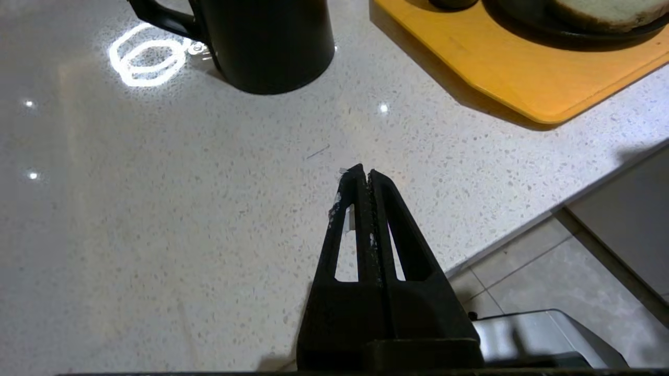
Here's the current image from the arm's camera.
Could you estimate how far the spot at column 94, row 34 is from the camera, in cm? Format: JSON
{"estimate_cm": 45.8}
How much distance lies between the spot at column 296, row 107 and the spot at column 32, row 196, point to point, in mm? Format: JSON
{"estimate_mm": 272}
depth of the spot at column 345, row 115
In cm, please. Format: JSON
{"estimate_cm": 34.7}
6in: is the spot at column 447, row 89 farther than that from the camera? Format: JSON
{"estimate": true}
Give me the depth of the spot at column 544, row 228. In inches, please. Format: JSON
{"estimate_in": 44.1}
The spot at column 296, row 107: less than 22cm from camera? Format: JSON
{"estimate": false}
